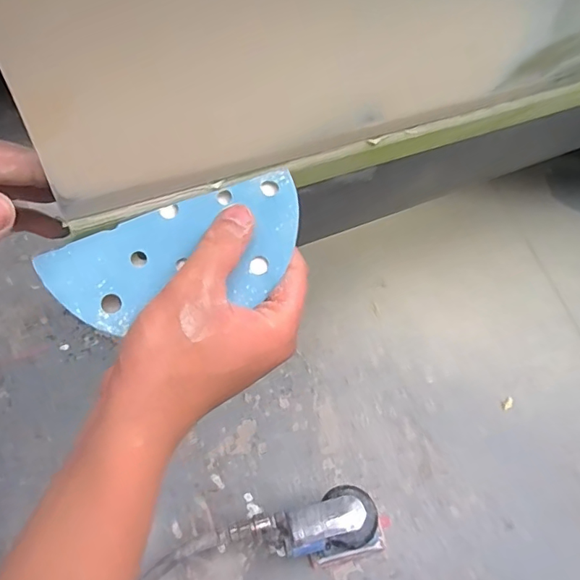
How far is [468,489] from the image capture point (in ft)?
2.205

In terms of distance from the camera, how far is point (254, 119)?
27.6cm

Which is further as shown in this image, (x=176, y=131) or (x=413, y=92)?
(x=413, y=92)

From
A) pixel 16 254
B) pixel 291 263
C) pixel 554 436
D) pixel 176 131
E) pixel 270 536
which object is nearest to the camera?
pixel 176 131

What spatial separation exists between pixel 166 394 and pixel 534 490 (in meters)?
0.614

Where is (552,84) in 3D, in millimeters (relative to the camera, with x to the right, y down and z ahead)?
(196, -153, 377)

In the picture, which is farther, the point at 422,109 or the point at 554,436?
the point at 554,436

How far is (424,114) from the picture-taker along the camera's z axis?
331 millimetres

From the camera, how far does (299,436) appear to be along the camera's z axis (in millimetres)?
712

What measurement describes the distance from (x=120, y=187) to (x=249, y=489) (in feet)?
1.711

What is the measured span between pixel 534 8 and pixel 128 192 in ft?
0.872

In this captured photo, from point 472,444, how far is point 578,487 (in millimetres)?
143

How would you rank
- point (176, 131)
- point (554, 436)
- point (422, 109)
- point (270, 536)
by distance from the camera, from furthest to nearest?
point (554, 436)
point (270, 536)
point (422, 109)
point (176, 131)

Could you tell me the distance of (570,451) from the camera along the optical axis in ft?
2.285

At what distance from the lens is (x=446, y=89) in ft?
1.053

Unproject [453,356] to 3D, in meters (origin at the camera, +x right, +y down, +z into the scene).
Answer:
(0.256, 0.103, 0.788)

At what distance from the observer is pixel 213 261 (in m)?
0.259

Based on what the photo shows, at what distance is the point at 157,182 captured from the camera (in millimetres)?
268

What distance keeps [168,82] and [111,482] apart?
19.4 centimetres

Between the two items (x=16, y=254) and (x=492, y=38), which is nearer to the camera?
(x=492, y=38)

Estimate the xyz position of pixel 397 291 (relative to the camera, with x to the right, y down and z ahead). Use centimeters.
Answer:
(18.0, 0.3, 84.4)

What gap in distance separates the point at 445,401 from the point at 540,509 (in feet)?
0.589

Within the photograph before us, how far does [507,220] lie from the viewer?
2.944ft
